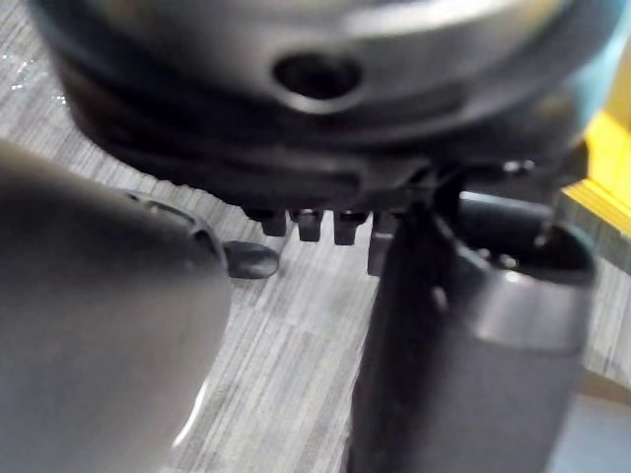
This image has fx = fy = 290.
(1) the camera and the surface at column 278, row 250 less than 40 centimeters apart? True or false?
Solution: false
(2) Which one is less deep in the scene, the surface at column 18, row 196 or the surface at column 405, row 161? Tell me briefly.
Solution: The surface at column 405, row 161 is closer.
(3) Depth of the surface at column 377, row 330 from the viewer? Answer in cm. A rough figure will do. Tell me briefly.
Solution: Roughly 6 centimeters.
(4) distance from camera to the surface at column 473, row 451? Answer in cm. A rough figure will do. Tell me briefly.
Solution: Its depth is about 5 centimeters.
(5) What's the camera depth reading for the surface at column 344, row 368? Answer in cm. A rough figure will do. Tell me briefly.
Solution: Depth: 62 centimeters.
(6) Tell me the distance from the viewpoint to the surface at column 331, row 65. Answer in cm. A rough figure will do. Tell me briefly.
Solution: About 4 centimeters.
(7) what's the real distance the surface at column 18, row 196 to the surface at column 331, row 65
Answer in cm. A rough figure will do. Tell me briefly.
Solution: 10 centimeters
